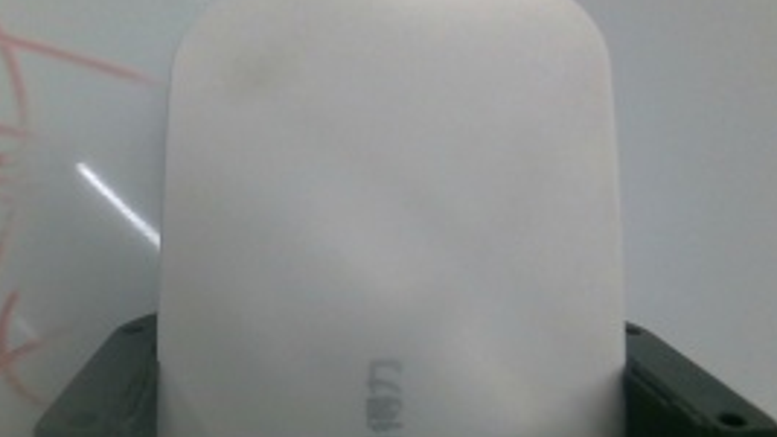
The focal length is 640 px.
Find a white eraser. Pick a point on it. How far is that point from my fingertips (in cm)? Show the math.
Where the fingertips would meet: at (366, 351), depth ≈ 11.2 cm
White eraser: at (391, 351), depth ≈ 7.4 cm
Forward = object depth - fingertip depth = 7.4 - 11.2 = -3.8 cm
Right of the fingertips ≈ 0.0 cm
Down from the fingertips ≈ -0.2 cm
Distance = √(forward² + right² + down²) = √((-3.8)² + 0.0² + (-0.2)²) = 3.8 cm
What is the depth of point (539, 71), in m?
0.079
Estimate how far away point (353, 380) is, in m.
0.074
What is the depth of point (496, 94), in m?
0.078
